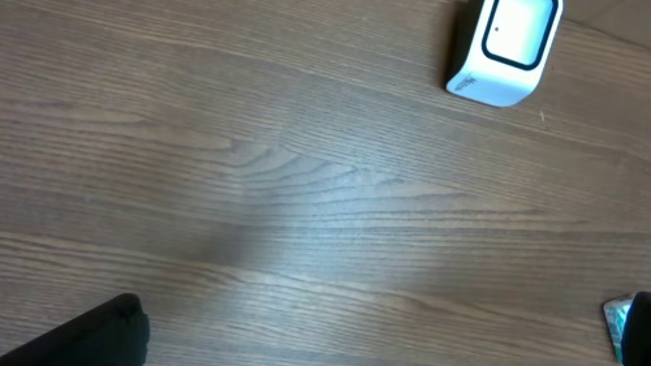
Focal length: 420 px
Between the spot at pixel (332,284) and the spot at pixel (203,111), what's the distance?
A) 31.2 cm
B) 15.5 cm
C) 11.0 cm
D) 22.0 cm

D)

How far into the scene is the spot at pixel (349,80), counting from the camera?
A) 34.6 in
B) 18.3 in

B)

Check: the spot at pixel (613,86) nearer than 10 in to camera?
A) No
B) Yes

A)

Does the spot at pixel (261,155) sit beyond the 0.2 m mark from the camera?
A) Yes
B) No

A)

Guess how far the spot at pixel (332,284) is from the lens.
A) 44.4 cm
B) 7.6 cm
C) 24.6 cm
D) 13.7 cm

A)

